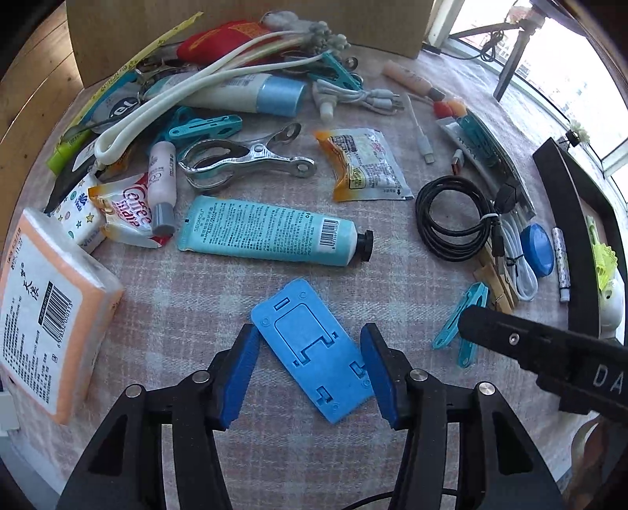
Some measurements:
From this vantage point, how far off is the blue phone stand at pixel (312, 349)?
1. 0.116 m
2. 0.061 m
1
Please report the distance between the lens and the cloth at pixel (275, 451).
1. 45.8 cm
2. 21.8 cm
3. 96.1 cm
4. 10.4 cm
4
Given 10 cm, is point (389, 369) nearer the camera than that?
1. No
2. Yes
2
